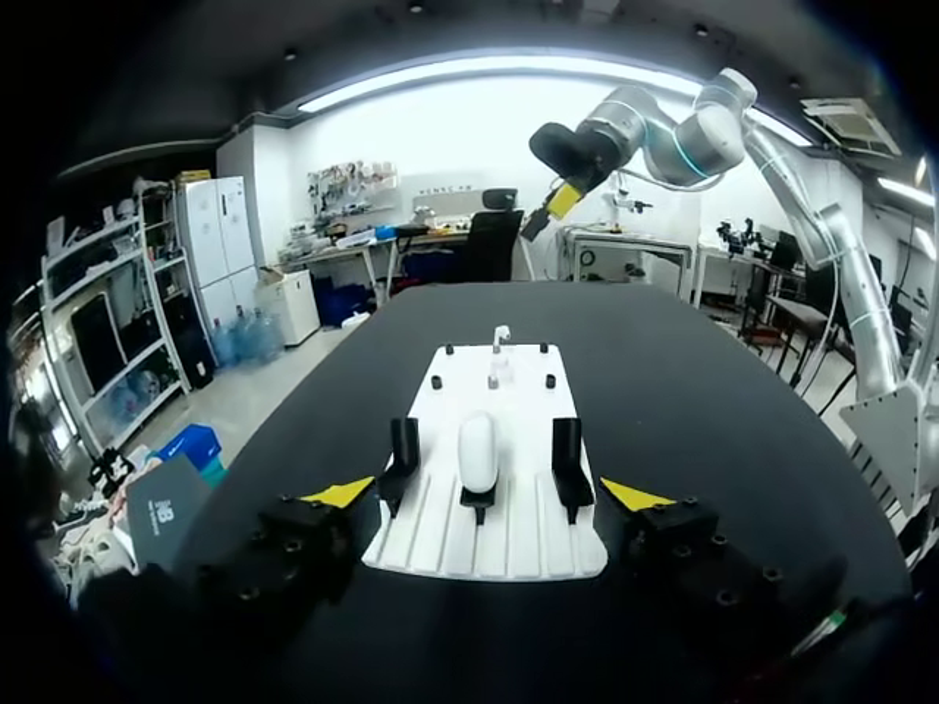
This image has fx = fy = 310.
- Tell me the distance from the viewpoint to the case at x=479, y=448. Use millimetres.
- 181 millimetres
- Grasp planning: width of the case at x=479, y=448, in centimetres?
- 2.3 centimetres
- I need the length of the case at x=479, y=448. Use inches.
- 1.9 inches
